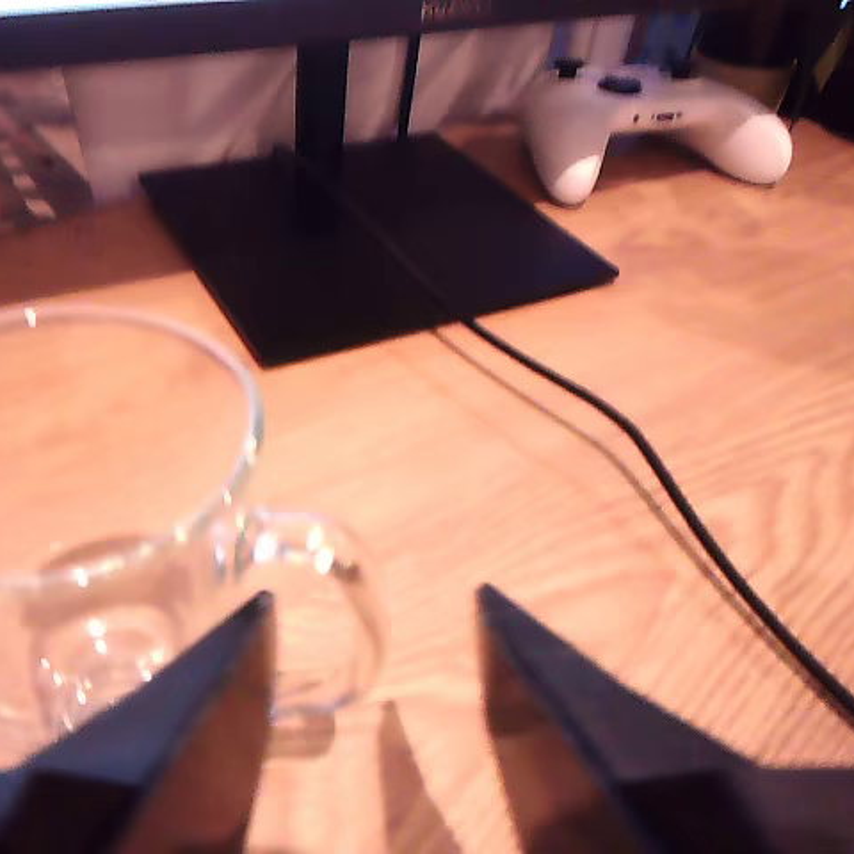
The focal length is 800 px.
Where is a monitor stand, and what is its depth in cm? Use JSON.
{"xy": [289, 235], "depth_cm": 39.3}
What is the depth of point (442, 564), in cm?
24.8
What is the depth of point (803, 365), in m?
0.34
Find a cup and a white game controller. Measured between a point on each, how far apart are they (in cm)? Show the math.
Cup: at (36, 467), depth ≈ 27.0 cm
White game controller: at (577, 105), depth ≈ 44.7 cm
Gap across the image ≈ 30.1 cm
Depth gap = 44.7 - 27.0 = 17.7 cm
Straight-line distance = sqrt(gap across the image^2 + depth gap^2) = sqrt(30.1^2 + 17.7^2) = 34.9 cm
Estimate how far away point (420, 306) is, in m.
0.35
